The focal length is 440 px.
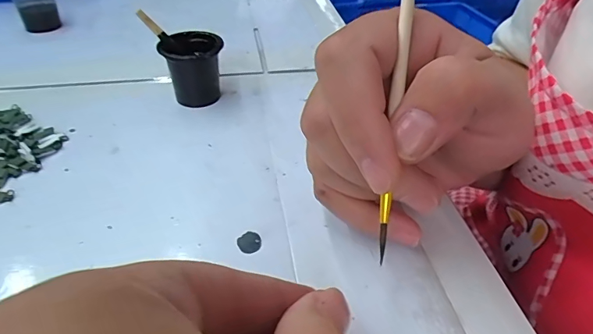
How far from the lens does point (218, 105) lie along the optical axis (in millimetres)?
272

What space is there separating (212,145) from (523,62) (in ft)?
0.767

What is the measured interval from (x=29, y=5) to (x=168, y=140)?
0.200m

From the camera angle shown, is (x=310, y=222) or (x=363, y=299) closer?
(x=363, y=299)

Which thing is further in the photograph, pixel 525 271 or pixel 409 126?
pixel 525 271

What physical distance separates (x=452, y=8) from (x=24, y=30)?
4.611 ft

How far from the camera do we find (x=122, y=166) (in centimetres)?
22.3

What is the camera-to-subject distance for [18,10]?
1.099 feet

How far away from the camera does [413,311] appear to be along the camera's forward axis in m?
0.160

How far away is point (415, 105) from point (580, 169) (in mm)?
92

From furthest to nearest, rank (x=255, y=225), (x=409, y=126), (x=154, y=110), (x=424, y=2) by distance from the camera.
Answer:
(x=424, y=2), (x=154, y=110), (x=255, y=225), (x=409, y=126)

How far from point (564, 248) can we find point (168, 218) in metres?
0.196

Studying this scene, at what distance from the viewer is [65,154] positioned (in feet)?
0.753

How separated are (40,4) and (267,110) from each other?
0.219m

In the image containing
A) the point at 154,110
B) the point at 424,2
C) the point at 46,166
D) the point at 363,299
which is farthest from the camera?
the point at 424,2

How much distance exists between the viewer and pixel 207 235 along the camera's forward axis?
0.188 m

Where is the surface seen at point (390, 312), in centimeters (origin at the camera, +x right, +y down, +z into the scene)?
(3.4, 5.3, 16.0)

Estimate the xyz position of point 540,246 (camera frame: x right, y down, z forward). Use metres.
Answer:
(0.134, 0.044, 0.242)

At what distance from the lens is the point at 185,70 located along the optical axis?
0.268 m

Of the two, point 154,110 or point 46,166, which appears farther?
point 154,110

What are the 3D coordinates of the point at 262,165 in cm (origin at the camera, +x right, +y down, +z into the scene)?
(-1.7, -0.1, 22.6)

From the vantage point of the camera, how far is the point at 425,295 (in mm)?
166

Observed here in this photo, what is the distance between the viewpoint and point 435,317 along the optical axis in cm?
15.8
